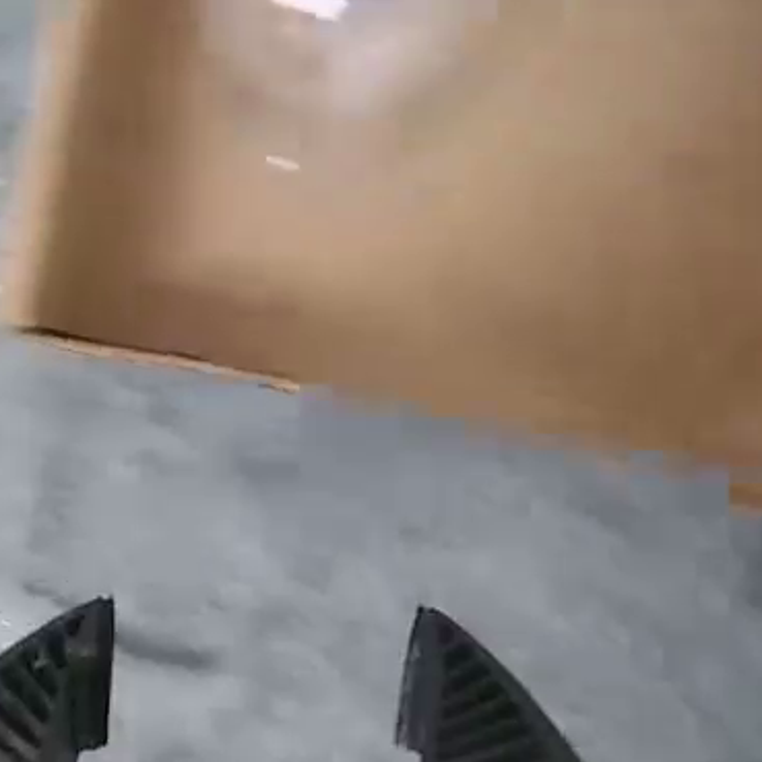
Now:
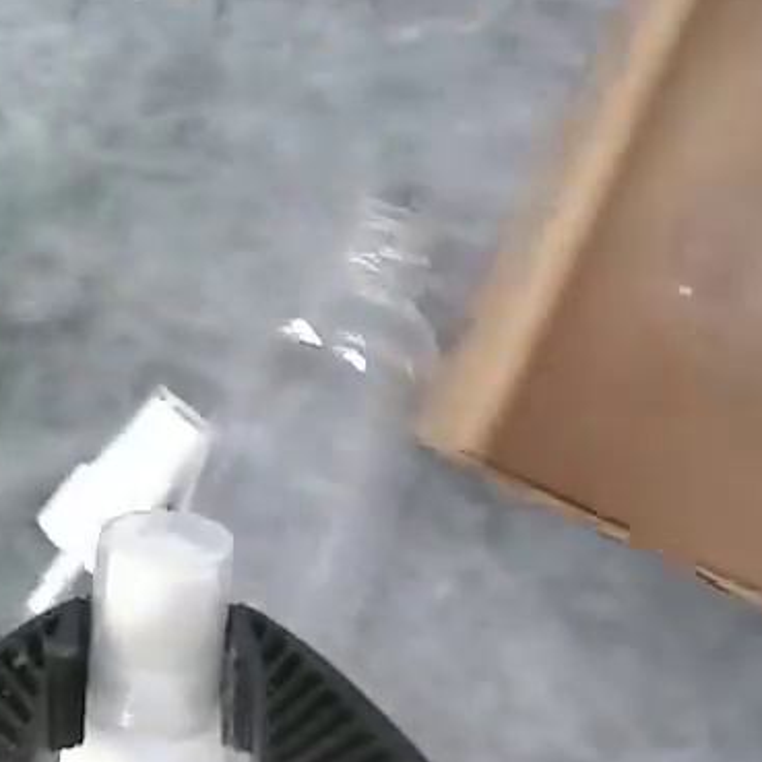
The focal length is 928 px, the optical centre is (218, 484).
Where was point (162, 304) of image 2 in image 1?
out of view
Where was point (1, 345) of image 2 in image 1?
out of view
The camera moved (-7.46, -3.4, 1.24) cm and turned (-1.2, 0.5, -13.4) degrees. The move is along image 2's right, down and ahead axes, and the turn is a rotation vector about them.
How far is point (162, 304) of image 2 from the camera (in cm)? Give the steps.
Match in image 1: out of view, so can't triangulate
Depth by eye ≈ 21.6 cm
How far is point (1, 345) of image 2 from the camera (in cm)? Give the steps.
Match in image 1: out of view, so can't triangulate
Depth by eye ≈ 22.0 cm
